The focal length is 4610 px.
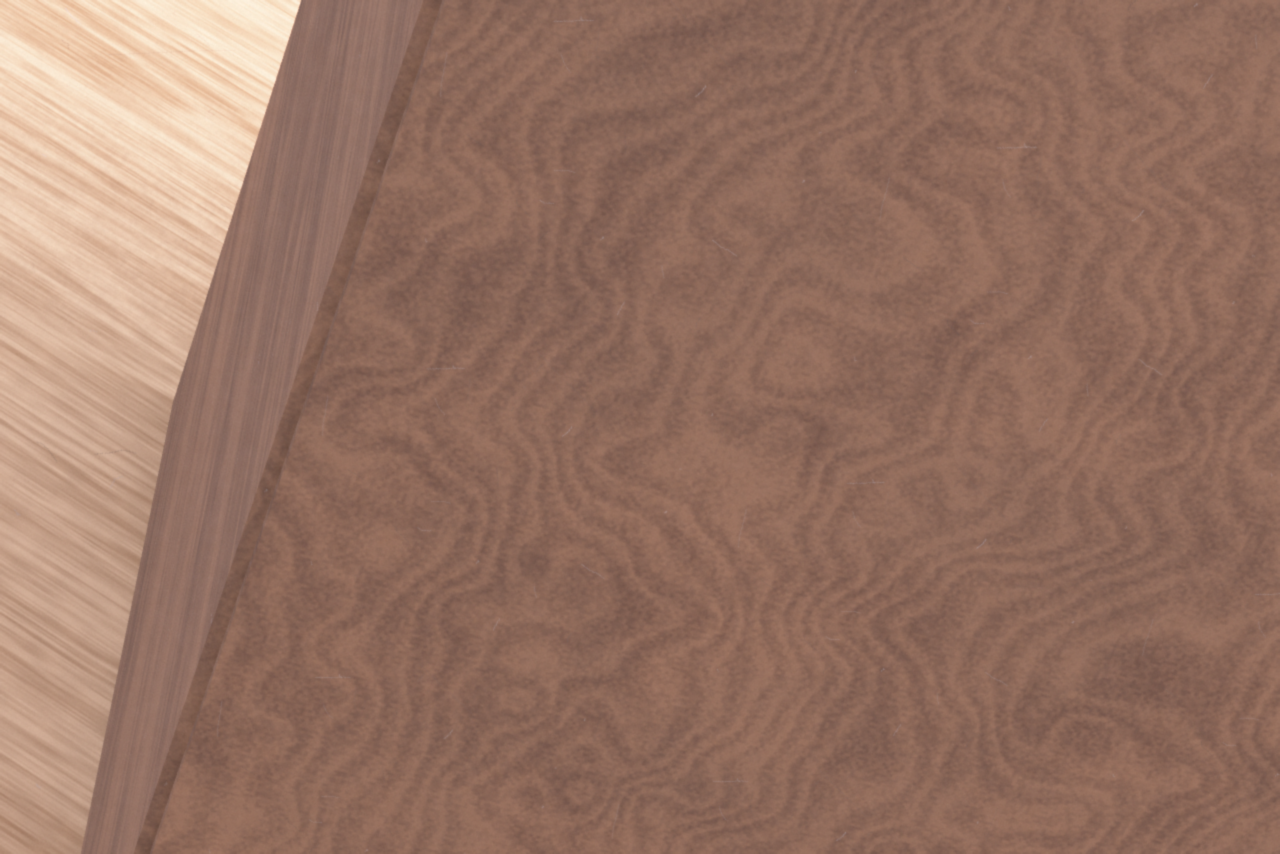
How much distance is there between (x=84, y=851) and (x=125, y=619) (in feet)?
0.341

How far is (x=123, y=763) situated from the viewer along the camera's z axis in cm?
116.1

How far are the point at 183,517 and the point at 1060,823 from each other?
279 millimetres

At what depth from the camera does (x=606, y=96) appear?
899 mm

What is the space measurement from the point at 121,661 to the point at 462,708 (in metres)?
0.303

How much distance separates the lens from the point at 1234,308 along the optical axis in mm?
924

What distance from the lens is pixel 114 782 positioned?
1176 millimetres

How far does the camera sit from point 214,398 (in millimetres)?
1194

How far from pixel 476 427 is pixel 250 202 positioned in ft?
1.082

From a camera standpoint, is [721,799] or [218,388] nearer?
[721,799]

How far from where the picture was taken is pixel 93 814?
122.6cm

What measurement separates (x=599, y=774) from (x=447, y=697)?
0.039 meters

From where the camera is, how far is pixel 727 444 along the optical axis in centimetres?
95.3

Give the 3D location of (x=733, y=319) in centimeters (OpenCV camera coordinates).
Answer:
(1.9, -2.2, 93.2)

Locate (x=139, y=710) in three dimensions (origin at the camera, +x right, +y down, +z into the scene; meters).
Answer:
(-0.125, 0.071, 1.155)

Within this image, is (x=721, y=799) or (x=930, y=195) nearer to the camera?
(x=930, y=195)

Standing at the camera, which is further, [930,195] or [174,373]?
[174,373]

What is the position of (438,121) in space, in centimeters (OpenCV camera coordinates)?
(-4.0, -6.0, 90.5)

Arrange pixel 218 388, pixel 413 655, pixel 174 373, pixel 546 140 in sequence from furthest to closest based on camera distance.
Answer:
pixel 174 373 > pixel 218 388 > pixel 413 655 > pixel 546 140

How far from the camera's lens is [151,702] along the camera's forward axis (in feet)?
3.673

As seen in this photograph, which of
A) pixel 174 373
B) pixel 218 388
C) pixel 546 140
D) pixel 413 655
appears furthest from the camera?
pixel 174 373

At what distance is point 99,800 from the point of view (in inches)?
47.91

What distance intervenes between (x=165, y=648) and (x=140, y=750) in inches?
1.04
